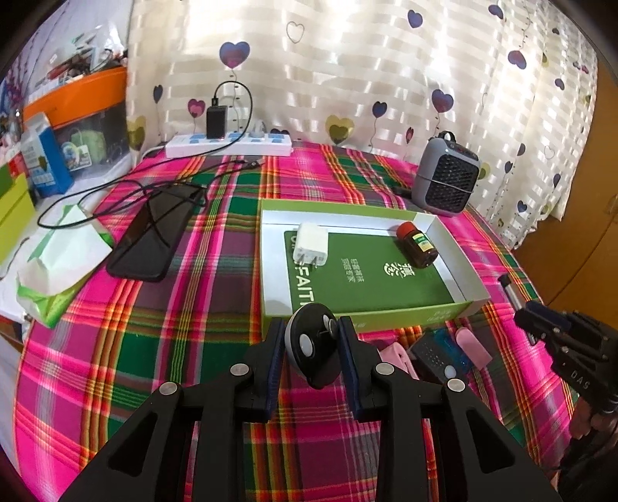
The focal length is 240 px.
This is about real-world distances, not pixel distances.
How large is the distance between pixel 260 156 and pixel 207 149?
0.105 m

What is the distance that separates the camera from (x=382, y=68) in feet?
1.234

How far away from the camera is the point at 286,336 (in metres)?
0.103

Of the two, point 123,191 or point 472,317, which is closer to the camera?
point 472,317

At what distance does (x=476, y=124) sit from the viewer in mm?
429

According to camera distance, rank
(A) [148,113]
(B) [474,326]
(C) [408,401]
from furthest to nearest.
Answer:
(A) [148,113]
(B) [474,326]
(C) [408,401]

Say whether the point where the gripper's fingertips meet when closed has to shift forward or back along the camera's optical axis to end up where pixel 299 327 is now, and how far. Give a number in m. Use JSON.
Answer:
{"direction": "back", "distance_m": 0.025}

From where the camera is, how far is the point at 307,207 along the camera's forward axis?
0.866 feet

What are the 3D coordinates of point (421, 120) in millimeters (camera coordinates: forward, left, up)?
(482, -290, 366)

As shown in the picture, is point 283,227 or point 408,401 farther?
point 283,227

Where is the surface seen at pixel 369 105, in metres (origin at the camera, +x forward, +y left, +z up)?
(0.451, -0.140, 0.362)

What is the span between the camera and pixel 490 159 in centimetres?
53.5

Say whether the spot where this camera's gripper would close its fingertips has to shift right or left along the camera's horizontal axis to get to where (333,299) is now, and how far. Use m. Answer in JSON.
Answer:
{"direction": "right", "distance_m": 0.023}

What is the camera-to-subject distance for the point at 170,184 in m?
0.282

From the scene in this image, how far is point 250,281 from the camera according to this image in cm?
21.2

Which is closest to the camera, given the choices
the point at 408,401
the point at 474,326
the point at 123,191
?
the point at 408,401

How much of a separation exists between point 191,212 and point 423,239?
0.916 feet

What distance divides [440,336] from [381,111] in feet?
1.669

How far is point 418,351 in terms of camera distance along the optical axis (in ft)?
0.547

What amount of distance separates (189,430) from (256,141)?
1.492 feet

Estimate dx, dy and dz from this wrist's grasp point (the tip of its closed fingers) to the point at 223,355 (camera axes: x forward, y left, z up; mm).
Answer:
(31, 64, -35)

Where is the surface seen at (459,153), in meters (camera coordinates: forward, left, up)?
(0.293, -0.241, 0.172)

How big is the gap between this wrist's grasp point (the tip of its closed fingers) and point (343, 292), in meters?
0.096

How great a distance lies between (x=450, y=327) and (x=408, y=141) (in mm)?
510

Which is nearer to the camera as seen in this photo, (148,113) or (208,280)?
(208,280)

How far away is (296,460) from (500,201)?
1.068m

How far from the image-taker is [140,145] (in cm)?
35.5
